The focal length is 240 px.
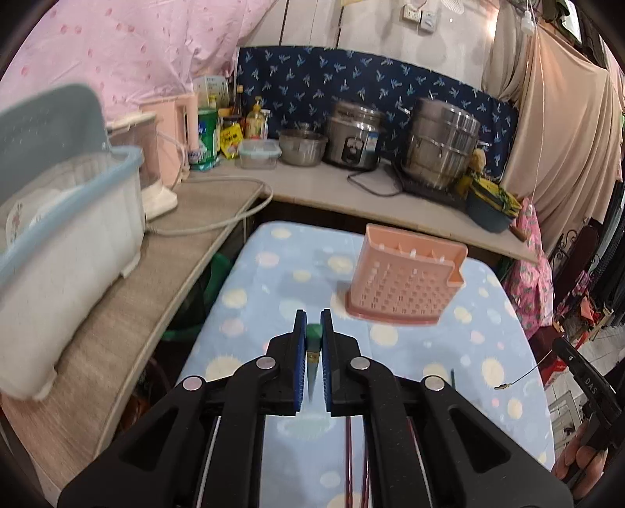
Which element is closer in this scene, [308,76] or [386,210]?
[386,210]

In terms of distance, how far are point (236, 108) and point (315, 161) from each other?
45.2 centimetres

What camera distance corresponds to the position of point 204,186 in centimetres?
56.5

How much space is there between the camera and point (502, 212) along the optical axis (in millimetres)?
634

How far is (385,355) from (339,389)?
0.313 meters

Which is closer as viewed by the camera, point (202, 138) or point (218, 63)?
point (202, 138)

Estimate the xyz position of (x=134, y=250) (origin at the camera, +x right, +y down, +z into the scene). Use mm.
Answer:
(-273, -4, 294)

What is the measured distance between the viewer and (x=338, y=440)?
231mm

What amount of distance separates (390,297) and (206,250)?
31.3cm

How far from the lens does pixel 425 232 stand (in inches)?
25.63

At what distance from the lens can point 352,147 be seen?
2.657 ft

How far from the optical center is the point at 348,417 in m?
0.261

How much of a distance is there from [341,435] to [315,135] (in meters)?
0.874

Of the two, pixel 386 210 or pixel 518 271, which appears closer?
pixel 386 210

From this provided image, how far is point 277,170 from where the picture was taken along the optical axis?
30.90 inches

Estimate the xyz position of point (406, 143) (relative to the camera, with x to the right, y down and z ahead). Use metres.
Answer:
(0.349, -0.412, 0.787)

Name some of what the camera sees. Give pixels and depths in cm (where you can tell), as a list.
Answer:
- blue spotted tablecloth [274,274]: 45.0 cm
- cable [219,224]
- green chopstick [313,354]
- worktop [320,184]: 73.6 cm
- pink perforated utensil holder [406,283]: 34.4 cm
- rice cooker [354,137]: 79.1 cm

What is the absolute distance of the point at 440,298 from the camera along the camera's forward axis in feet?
1.176
